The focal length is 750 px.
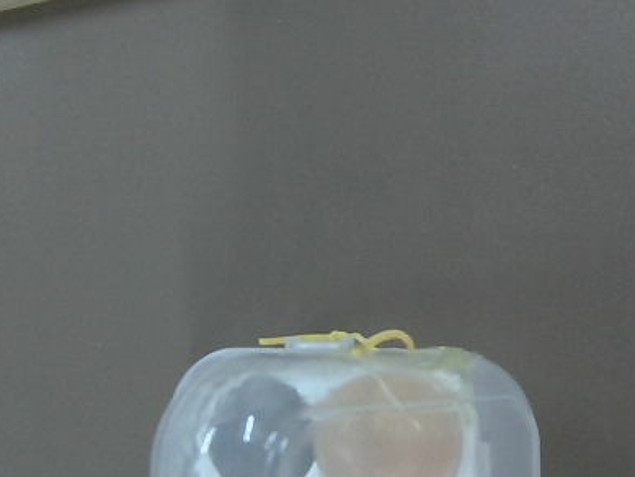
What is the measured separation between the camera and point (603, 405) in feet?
0.792

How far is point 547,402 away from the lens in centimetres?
24.7

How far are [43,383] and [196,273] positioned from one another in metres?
0.083

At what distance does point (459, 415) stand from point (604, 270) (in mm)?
73

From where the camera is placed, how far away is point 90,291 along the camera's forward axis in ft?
1.031

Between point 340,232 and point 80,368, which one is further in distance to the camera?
point 80,368

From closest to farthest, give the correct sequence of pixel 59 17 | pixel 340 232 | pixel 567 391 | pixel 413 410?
pixel 413 410
pixel 567 391
pixel 340 232
pixel 59 17

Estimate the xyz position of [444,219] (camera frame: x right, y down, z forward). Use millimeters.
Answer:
(45, -7, 267)

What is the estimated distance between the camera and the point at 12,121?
1.105 feet

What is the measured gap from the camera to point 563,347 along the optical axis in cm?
24.8

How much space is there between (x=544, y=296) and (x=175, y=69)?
17.1cm

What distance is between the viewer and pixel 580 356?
9.67 inches

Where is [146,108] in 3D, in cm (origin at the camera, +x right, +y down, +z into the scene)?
(-7.0, -5.3, 31.4)

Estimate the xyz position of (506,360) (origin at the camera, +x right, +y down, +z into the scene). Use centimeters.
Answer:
(6.5, 4.2, 25.4)

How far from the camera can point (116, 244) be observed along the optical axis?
1.025 feet

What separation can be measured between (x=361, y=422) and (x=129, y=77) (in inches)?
7.09

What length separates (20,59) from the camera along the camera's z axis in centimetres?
33.9

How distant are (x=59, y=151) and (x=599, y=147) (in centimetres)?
21.8

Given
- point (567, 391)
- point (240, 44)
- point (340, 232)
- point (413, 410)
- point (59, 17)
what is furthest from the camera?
point (59, 17)

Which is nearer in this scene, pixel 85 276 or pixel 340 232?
pixel 340 232

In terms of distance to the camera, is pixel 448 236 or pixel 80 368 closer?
pixel 448 236

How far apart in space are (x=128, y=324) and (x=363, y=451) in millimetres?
130

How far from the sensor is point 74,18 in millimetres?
331
